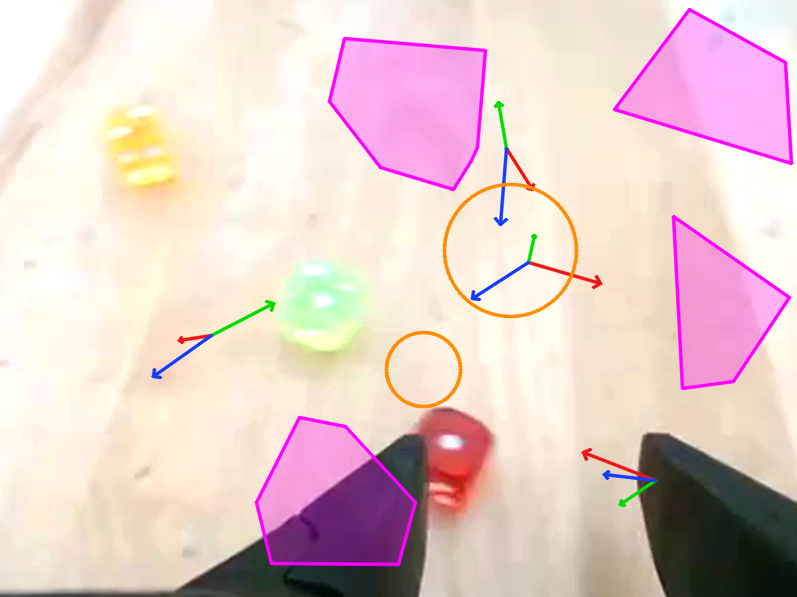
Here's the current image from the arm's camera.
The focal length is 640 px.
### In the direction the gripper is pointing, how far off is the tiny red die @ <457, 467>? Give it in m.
0.006

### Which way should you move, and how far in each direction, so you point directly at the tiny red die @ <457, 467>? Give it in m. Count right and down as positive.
-0.013, 0.005

